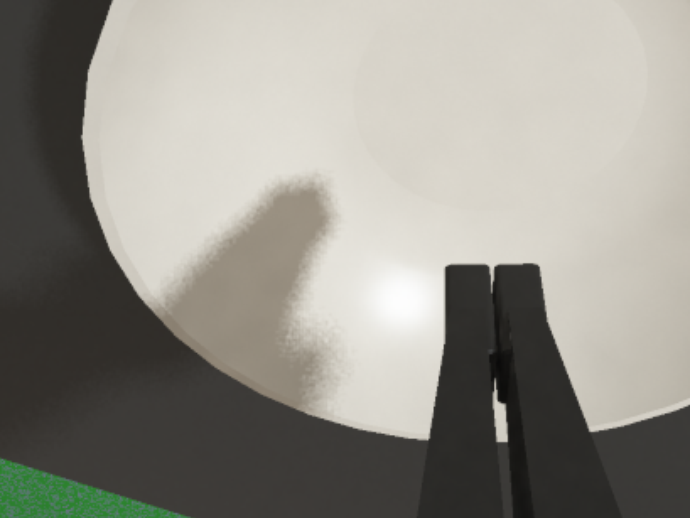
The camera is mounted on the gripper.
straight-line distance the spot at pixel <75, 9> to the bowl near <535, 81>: 4.3in
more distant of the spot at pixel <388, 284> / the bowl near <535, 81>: the spot at pixel <388, 284>
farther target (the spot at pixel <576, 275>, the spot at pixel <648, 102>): the spot at pixel <576, 275>
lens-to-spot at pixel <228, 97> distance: 6.7in
